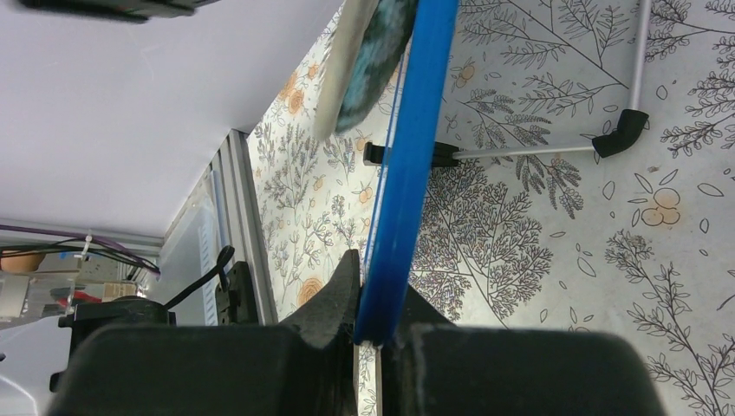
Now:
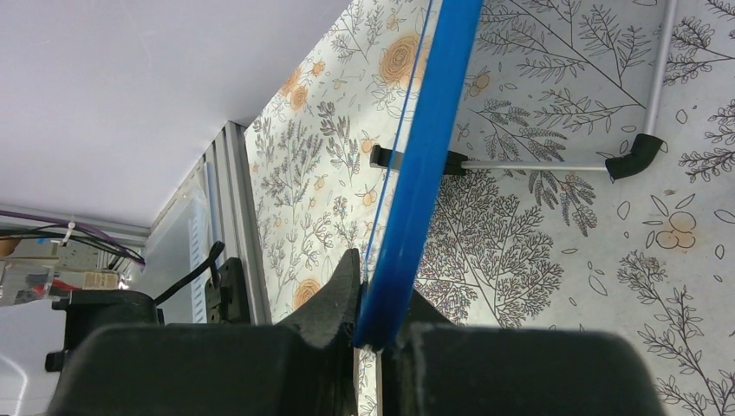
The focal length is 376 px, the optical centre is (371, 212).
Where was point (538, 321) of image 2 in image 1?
[530, 306]
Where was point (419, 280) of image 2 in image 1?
[415, 272]
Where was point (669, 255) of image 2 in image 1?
[655, 232]
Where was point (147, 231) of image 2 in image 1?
[161, 241]
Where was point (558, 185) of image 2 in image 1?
[544, 169]
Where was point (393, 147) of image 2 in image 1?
[385, 144]
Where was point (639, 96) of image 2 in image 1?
[619, 75]
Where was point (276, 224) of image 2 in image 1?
[279, 226]
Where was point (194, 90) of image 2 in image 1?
[197, 101]
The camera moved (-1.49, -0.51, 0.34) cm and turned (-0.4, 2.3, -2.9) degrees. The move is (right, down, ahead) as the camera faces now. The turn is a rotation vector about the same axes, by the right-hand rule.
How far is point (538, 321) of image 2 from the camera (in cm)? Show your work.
Same point in image 1: (530, 306)
Lens distortion: small
Corrected for the turn = (530, 306) rotated by (0.4, -2.3, 2.9) degrees = (507, 309)
Disparity in x = 507 - 538 = -31 px
Pixels from centre = 507 - 371 = 136 px
Depth = (focal length · move right - pixels from centre · move ahead) / disparity = (376 · (-1.49) - 136 · 0.34) / (-31) = (-560.24 - 46.24) / (-31) = -606.48 / (-31) = 19.6 cm
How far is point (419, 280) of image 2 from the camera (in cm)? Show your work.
Same point in image 1: (415, 272)
Lens distortion: small
Corrected for the turn = (415, 272) rotated by (0.4, -2.3, 2.9) degrees = (397, 271)
Disparity in x = 397 - 419 = -22 px
Pixels from centre = 397 - 371 = 26 px
Depth = (focal length · move right - pixels from centre · move ahead) / disparity = (376 · (-1.49) - 26 · 0.34) / (-22) = (-560.24 - 8.84) / (-22) = -569.08 / (-22) = 25.9 cm
